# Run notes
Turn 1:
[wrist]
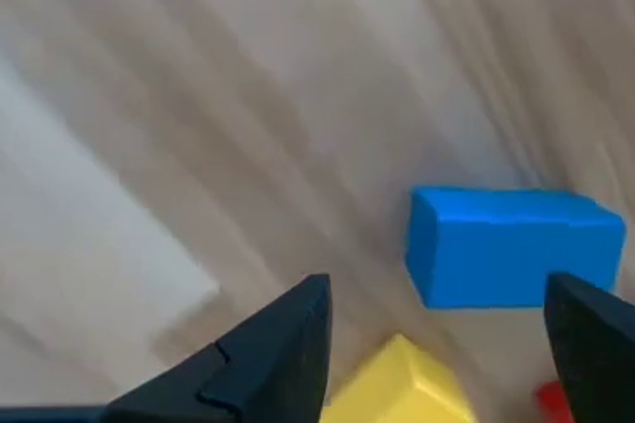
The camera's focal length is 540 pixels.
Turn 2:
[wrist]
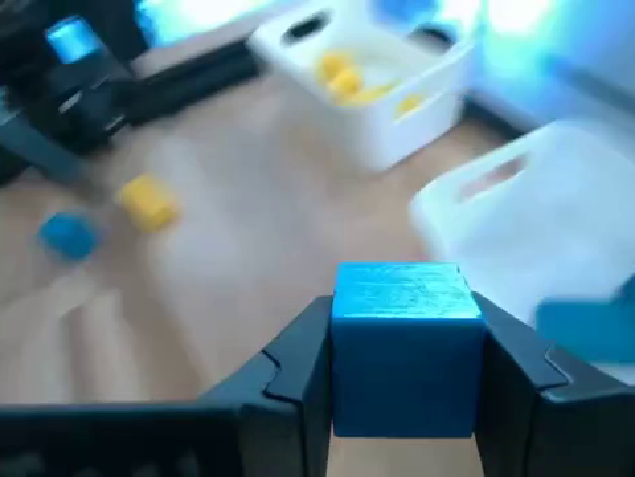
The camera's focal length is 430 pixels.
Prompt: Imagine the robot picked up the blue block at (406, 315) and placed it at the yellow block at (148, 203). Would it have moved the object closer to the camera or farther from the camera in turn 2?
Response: Farther.

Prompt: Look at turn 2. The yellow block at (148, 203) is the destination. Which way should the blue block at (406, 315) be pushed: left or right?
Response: Left.

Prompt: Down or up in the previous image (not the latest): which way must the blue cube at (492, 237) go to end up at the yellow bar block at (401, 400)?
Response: Down.

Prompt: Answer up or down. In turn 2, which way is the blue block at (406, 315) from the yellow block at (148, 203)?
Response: Down.

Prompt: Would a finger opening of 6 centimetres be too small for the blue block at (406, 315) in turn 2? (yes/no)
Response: No.

